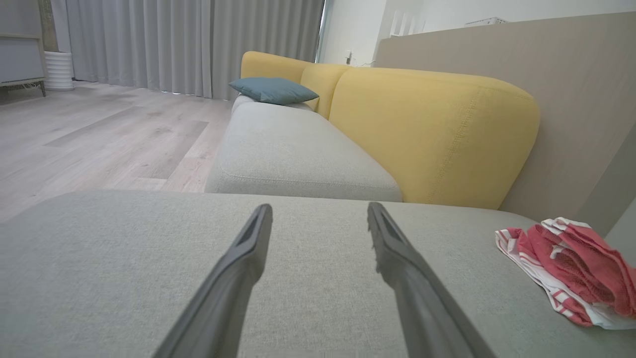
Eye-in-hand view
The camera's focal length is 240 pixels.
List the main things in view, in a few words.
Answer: Sofa, pillow, folded cloth, curtains, cabinet, gripper fingers
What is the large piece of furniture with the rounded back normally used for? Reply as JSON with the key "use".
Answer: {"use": "sitting or lounging"}
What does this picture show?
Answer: A gripper is held over a grey and yellow sofa with a blue pillow and a red and white cloth on it, in a room with grey curtains.
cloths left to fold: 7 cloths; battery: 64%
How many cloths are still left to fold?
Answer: 7 cloths
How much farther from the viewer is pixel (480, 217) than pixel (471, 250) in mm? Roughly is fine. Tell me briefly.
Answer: 159 mm farther.
